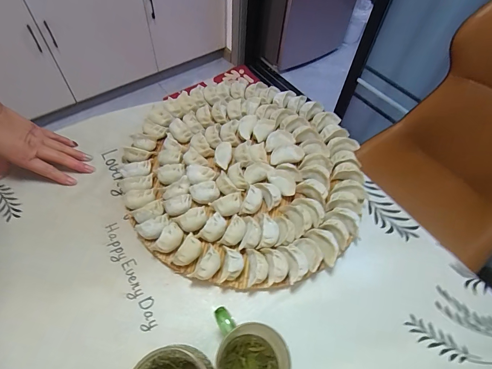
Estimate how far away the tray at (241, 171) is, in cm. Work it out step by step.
Edges: (119, 182), (364, 180)
Real span: about 40.7 cm
Span in the image = sqrt((364 - 119)^2 + (182 - 180)^2) = 245 px
Focal length: about 300 px
Depth = focal length * real span / span in the image = 300 * 40.7 / 245 = 49.8 cm
